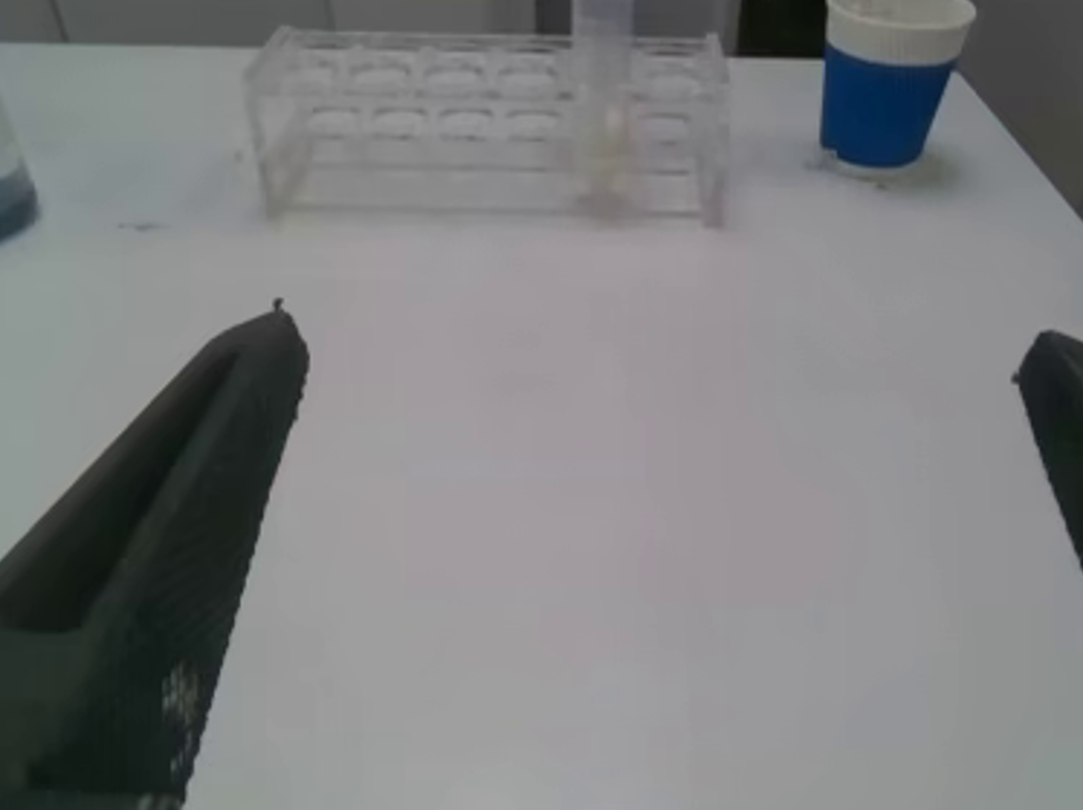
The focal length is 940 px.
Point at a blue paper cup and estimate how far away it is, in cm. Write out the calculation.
Position in the image: (890, 56)
Edges: (827, 74), (945, 82)
Apparent size = √((945 − 827)² + (82 − 74)²) = 118 px
Physical size ≈ 6.2 cm
Distance from the camera = focal length × physical size ÷ apparent size = 940 × 6.2 ÷ 118 = 49.4 cm
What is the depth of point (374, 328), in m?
0.415
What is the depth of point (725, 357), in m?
0.405
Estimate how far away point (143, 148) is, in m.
0.551
